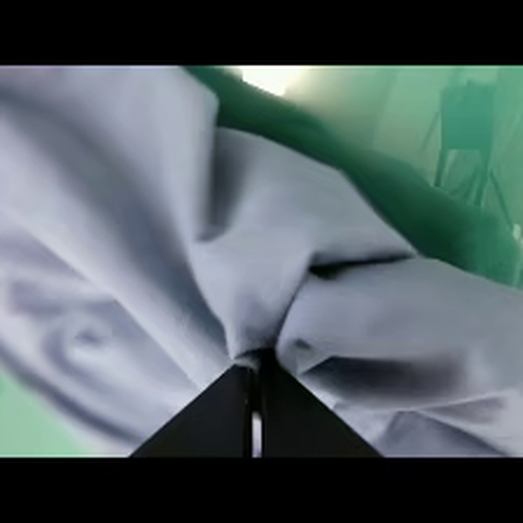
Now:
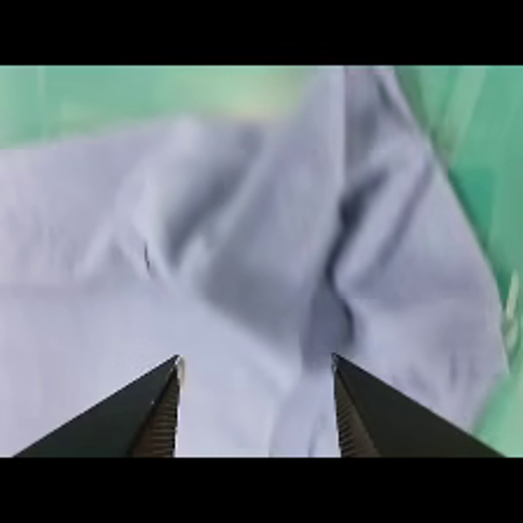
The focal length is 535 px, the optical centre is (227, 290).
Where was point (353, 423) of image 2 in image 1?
on the gripper
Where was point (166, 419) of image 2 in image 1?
on the gripper
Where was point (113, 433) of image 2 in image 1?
on the gripper
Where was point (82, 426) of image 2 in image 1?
on the gripper
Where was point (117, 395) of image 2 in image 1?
on the gripper
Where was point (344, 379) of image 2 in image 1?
on the gripper
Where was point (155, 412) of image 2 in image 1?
on the gripper
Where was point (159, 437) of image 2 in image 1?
on the gripper
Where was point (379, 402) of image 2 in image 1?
on the gripper
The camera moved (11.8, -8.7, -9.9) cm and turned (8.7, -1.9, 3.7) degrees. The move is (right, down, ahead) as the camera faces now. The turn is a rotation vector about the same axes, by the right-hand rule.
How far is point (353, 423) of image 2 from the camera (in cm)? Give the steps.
Same point in image 1: it moves with the camera, so can't triangulate
Depth by eye ≈ 14.5 cm
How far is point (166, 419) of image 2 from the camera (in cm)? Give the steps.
Same point in image 1: it moves with the camera, so can't triangulate
Depth by eye ≈ 14.4 cm
